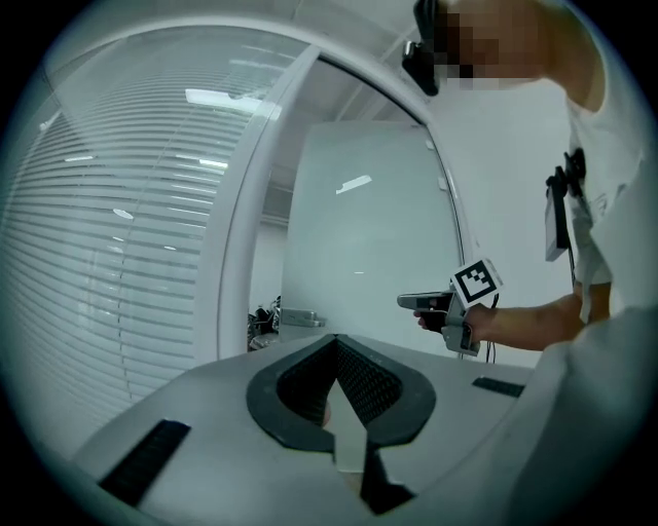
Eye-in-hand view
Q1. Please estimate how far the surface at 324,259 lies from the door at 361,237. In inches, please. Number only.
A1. 8.0

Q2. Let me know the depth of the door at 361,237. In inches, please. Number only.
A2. 28.2

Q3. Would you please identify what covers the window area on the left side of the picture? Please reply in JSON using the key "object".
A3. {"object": "horizontal blinds"}

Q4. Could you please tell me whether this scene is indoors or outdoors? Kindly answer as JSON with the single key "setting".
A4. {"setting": "indoors"}

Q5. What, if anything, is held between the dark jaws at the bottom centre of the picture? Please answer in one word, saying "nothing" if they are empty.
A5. nothing

